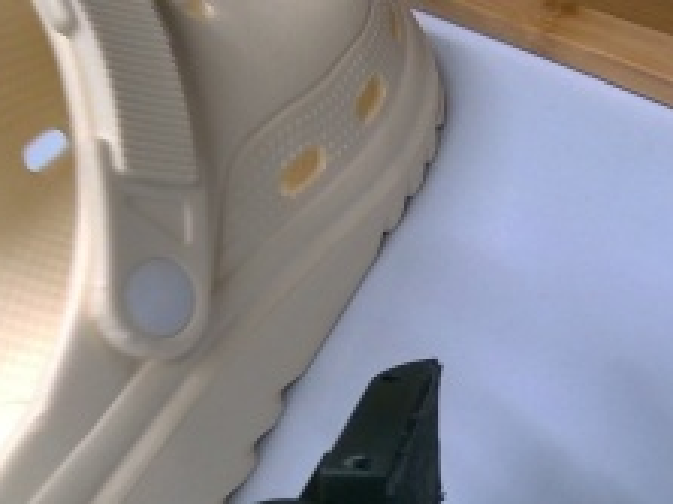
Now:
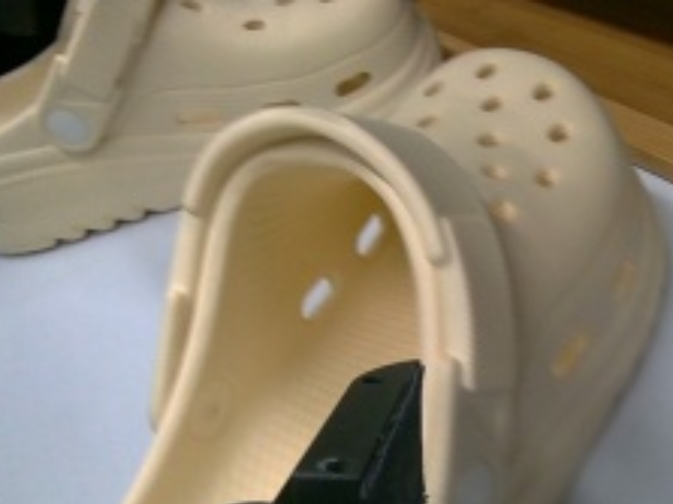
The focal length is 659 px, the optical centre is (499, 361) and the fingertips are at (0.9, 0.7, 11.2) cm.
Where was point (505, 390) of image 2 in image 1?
[187, 185]
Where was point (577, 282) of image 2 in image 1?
[304, 92]
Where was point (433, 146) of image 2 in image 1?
out of view
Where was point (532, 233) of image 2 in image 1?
[237, 36]
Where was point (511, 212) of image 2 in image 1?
[210, 12]
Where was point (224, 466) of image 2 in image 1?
out of view
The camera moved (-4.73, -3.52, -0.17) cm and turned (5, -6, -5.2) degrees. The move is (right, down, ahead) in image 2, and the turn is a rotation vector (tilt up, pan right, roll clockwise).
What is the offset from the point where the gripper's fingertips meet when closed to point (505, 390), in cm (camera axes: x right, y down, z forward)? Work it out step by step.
Same point in image 1: (187, 185)
Lens distortion: small
Without the rotation = (187, 185) rotated by (-5, 6, 5.2) degrees = (286, 228)
Disparity in x = 286 - 505 = -219 px
Pixels from centre = 286 - 499 = -213 px
Depth = (focal length * move right - pixels from centre * move ahead) / disparity = (659 * (-4.73) - (-213) * (-0.17)) / (-219) = (-3117.07 - 36.21) / (-219) = -3153.28 / (-219) = 14.4 cm
Right of the camera = (x - centre x) * depth / focal length = (505 - 499) * 14.4 / 659 = 0.1 cm
Down from the camera = (y - centre y) * depth / focal length = (390 - 361) * 14.4 / 659 = 0.6 cm
From the fingertips = (right, down, depth) - fingertips = (0.1, 0.6, 14.4) - (0.9, 0.7, 11.2) = (-0.8, -0.1, 3.2) cm
Between the fingers? no
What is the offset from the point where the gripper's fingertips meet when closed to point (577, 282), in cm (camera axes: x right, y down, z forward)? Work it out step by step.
Same point in image 1: (304, 92)
Lens distortion: small
Without the rotation = (304, 92) rotated by (-5, 6, 5.2) degrees = (403, 150)
Disparity in x = 403 - 577 = -174 px
Pixels from centre = 403 - 499 = -96 px
Depth = (focal length * move right - pixels from centre * move ahead) / disparity = (659 * (-4.73) - (-96) * (-0.17)) / (-174) = (-3117.07 - 16.32) / (-174) = -3133.39 / (-174) = 18.0 cm
Right of the camera = (x - centre x) * depth / focal length = (577 - 499) * 18.0 / 659 = 2.1 cm
Down from the camera = (y - centre y) * depth / focal length = (282 - 361) * 18.0 / 659 = -2.2 cm
From the fingertips = (right, down, depth) - fingertips = (2.1, -2.2, 18.0) - (0.9, 0.7, 11.2) = (1.2, -2.9, 6.8) cm
Between the fingers? no
